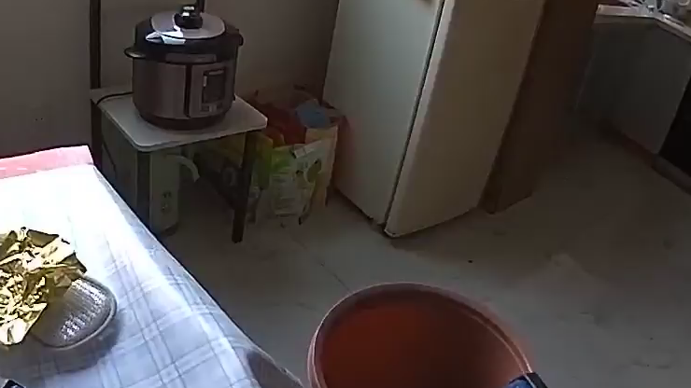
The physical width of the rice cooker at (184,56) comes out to 0.3 meters.
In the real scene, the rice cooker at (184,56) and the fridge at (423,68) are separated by 0.7 meters, point to point.
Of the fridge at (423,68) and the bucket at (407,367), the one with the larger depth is the fridge.
